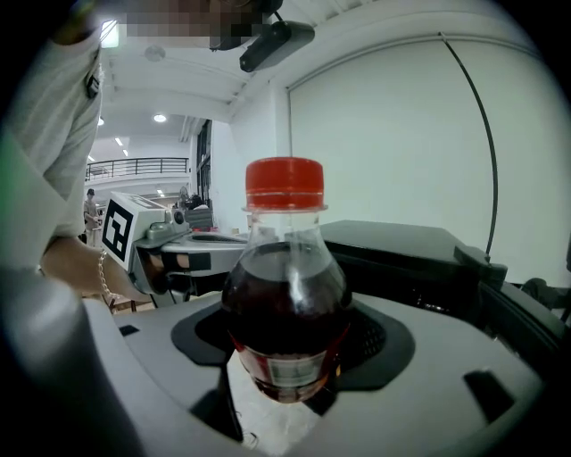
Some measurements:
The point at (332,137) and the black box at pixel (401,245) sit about 113.8 centimeters from each other.
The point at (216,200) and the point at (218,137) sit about 125.2 centimeters from each other.
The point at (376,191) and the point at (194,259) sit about 107.0 centimeters from each other.
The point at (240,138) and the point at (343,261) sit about 204.7 centimeters from each other.
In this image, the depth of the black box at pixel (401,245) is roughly 18.0 centimeters.
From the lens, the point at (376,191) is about 84.4 centimeters away.
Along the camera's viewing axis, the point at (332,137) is 98.0 centimeters out.
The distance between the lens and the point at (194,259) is 13.9 centimeters.
